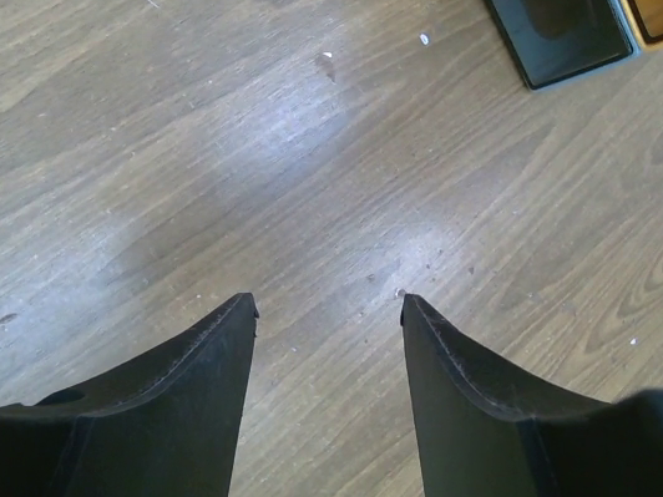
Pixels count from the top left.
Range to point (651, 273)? The camera is 32.8 cm from point (651, 273).
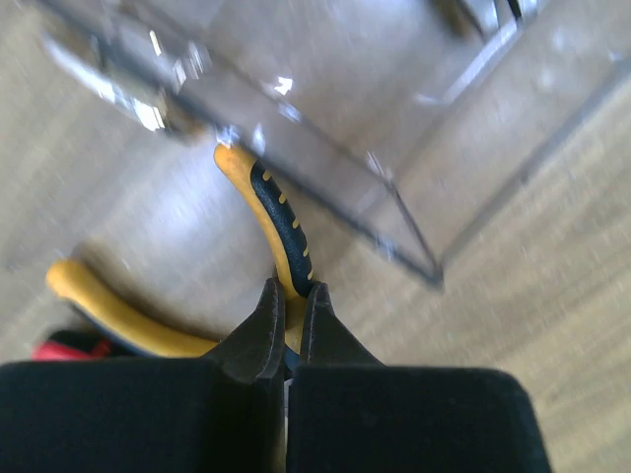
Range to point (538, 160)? The camera is 13.6 cm from point (538, 160).
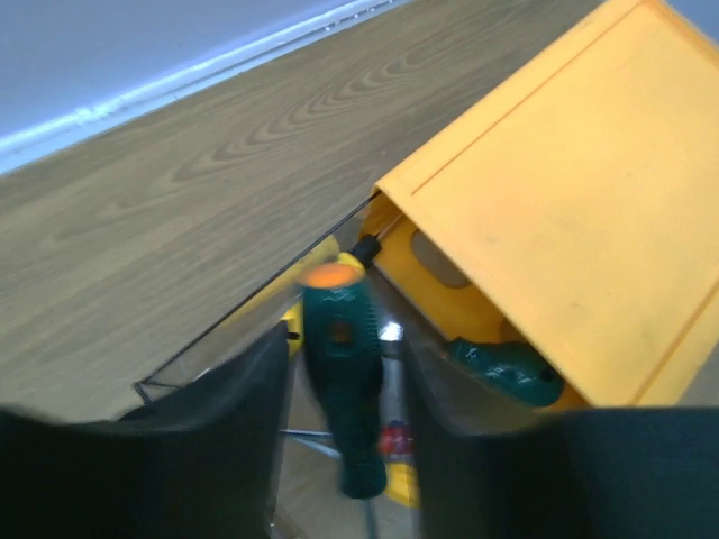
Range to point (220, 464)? The camera is 8.1 cm from point (220, 464).
